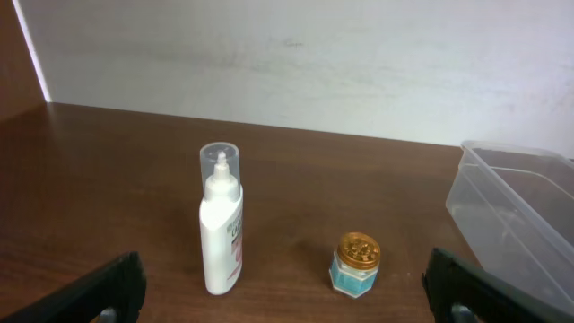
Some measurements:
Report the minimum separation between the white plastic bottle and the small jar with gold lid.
roughly 8.4 centimeters
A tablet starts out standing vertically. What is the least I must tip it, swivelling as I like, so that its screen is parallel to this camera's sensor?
roughly 29 deg
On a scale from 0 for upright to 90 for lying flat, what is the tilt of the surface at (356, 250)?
roughly 81 deg
